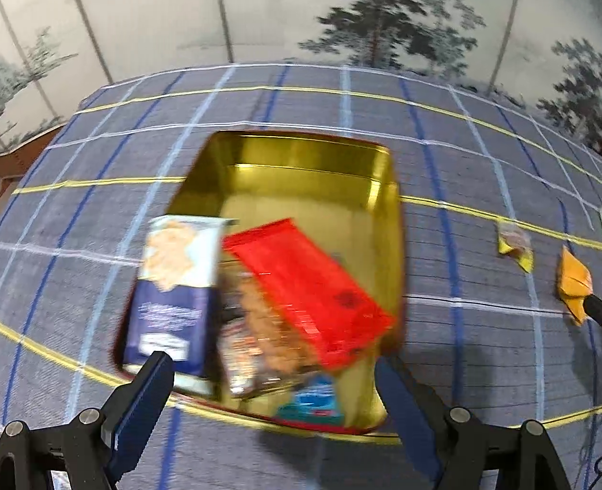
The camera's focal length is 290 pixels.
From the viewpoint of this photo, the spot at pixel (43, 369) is 7.0 inches away.
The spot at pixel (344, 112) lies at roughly 14.8 inches from the camera.
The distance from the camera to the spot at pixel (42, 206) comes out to 11.6 inches.
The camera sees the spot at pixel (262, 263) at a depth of 7.1 inches.
